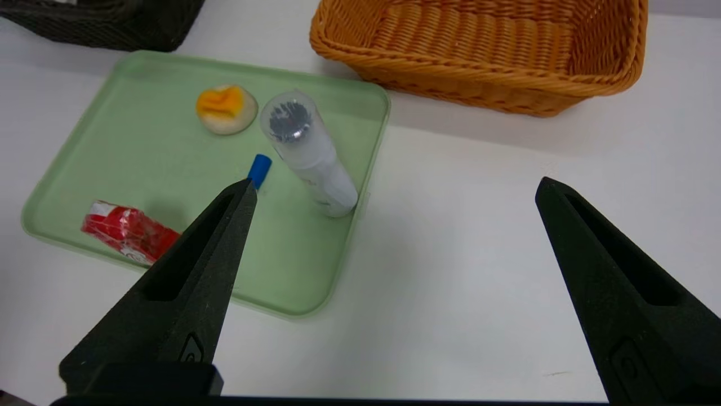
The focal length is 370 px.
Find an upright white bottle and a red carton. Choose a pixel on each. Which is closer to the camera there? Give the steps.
Upright white bottle: at (310, 152), depth ≈ 25.3 cm
Red carton: at (127, 231), depth ≈ 29.6 cm
Compare the depths: 25.3 < 29.6
Closer to the camera: upright white bottle
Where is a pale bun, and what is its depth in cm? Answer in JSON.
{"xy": [226, 109], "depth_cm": 40.3}
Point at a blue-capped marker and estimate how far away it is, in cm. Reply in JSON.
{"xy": [259, 170], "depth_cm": 39.1}
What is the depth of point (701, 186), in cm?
33.9
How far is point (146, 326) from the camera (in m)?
0.067
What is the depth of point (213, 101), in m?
0.406
